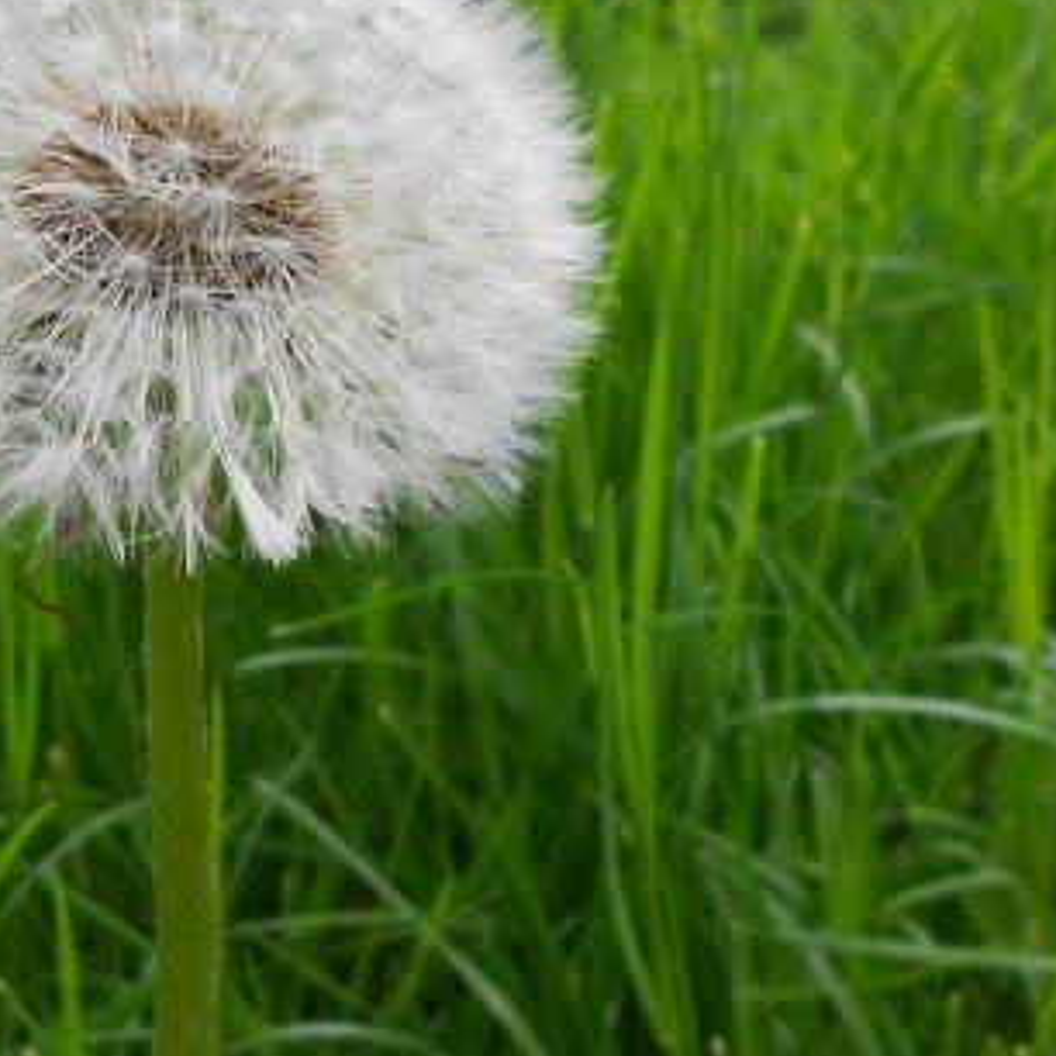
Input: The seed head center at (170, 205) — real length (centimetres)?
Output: 1.5
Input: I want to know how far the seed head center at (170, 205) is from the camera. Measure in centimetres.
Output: 18.6
